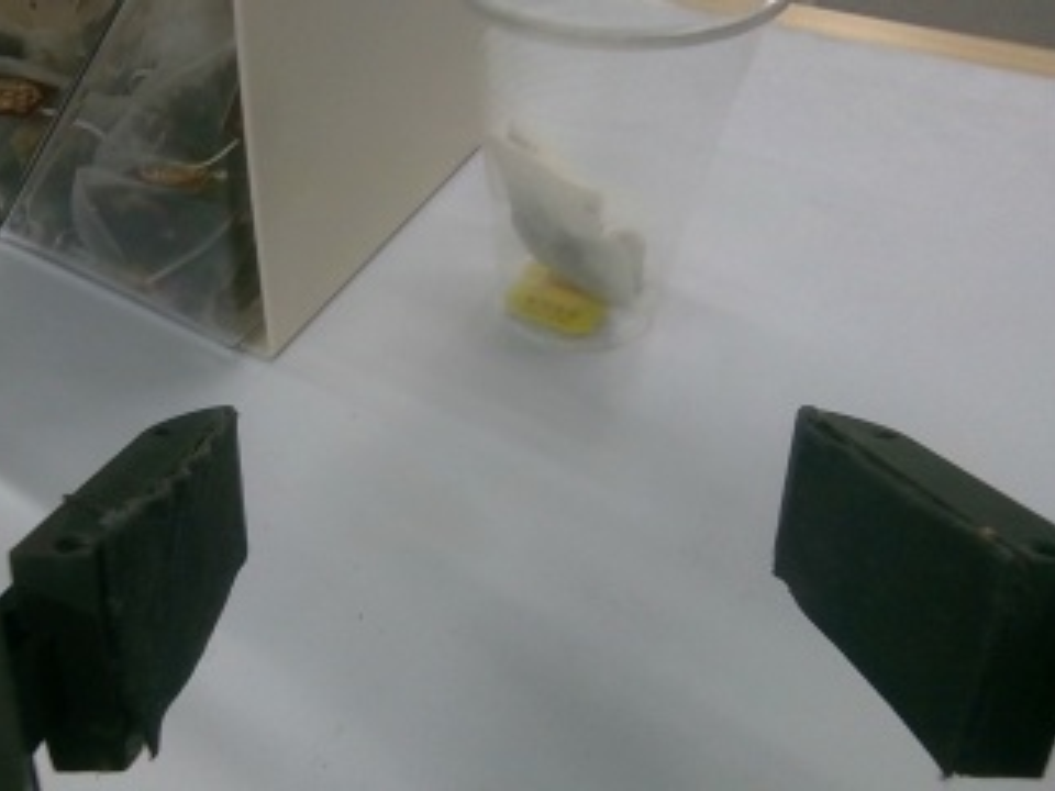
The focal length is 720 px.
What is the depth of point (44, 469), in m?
0.19
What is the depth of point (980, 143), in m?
0.26
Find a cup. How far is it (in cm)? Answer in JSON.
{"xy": [604, 156], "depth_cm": 15.0}
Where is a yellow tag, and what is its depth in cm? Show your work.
Position in the image: (555, 301)
Endpoints: (514, 282), (593, 331)
Size in pixels = sqrt((593 - 514)**2 + (331 - 282)**2) = 93 px
Actual size ~ 2.6 cm
Distance from the camera = focal length * actual size / size in pixels = 720 * 2.6 / 93 = 20.1 cm
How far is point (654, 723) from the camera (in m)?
0.15
